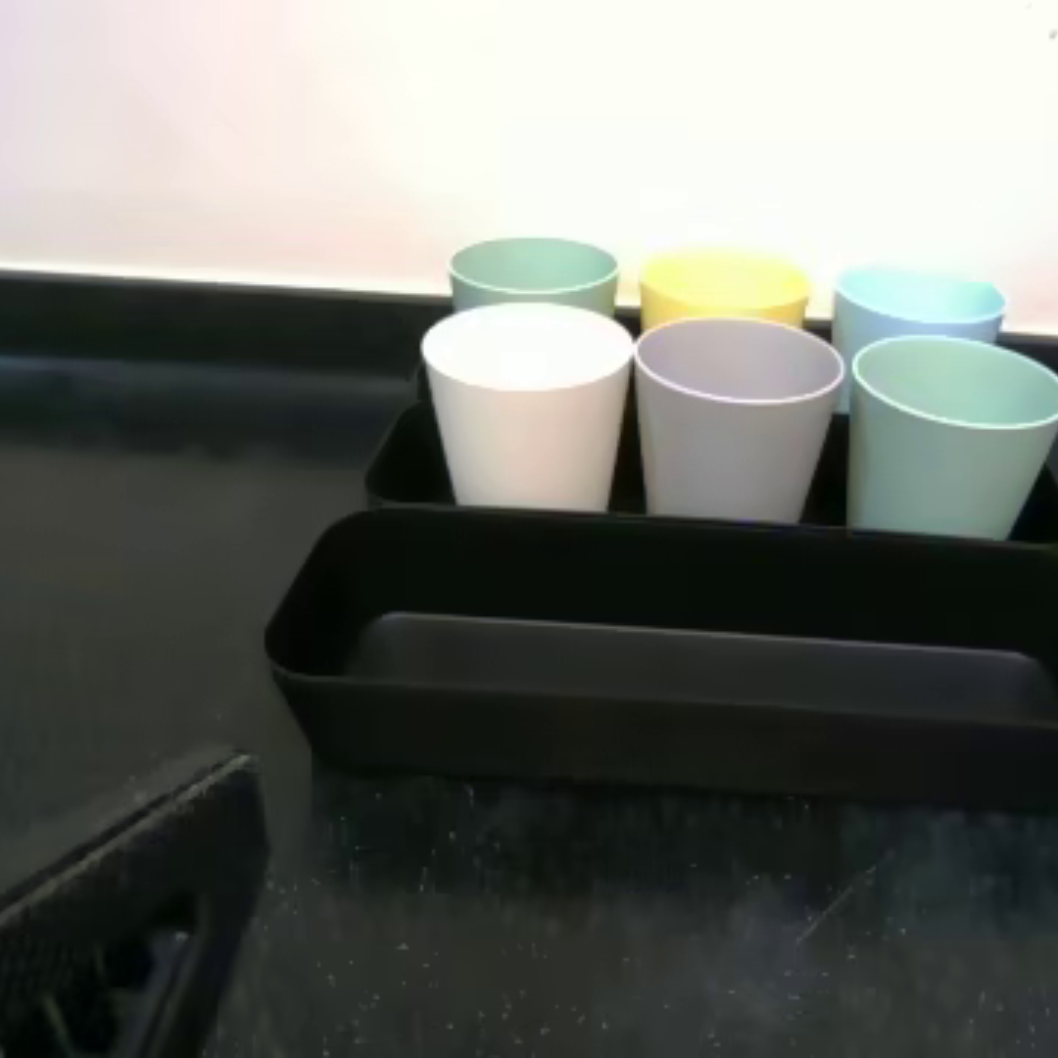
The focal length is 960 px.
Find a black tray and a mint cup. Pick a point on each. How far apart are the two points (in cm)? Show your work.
Black tray: pixel (718, 718), depth ≈ 26.5 cm
Mint cup: pixel (933, 430), depth ≈ 31.1 cm
Offset in the image plane ≈ 11.2 cm
Depth offset = 31.1 - 26.5 = 4.6 cm
Total distance = sqrt(offset in the image plane^2 + depth offset^2) = sqrt(11.2^2 + 4.6^2) = 12.1 cm
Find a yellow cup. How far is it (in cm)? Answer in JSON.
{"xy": [697, 280], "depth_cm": 42.4}
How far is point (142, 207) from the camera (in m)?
0.478
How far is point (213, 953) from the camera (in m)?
0.089
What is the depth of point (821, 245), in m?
0.460
